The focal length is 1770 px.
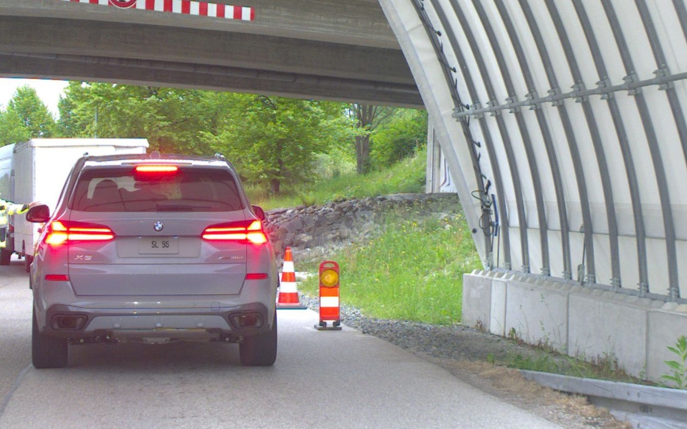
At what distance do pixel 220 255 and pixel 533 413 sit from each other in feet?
9.32

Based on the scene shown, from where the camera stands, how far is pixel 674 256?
1524 cm

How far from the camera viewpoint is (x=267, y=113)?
57.2m

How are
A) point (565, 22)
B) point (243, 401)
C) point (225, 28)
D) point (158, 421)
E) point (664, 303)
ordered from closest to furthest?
1. point (158, 421)
2. point (243, 401)
3. point (664, 303)
4. point (565, 22)
5. point (225, 28)

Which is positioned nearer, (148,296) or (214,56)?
(148,296)

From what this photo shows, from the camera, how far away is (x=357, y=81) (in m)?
48.3

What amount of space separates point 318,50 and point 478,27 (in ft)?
76.5

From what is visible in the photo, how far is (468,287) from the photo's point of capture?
23189 millimetres

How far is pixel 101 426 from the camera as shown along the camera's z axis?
436 inches

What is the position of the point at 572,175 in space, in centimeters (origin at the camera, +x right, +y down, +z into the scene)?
(224, -38, 1729)

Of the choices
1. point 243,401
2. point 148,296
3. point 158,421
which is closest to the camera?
point 158,421

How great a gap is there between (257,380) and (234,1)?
69.0 ft

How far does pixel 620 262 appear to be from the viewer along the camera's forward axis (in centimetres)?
1688

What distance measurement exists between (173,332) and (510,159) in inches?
273

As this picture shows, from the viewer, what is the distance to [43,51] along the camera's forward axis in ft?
126

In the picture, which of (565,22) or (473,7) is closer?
(565,22)

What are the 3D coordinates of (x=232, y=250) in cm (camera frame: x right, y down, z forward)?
(-85, 27, 1350)

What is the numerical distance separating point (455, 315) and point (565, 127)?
4.72 metres

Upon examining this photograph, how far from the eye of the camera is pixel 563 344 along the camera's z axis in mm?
16953

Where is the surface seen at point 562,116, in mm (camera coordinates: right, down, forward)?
(2130, -944, 17195)

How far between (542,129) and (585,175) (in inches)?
40.3

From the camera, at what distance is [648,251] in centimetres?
1592
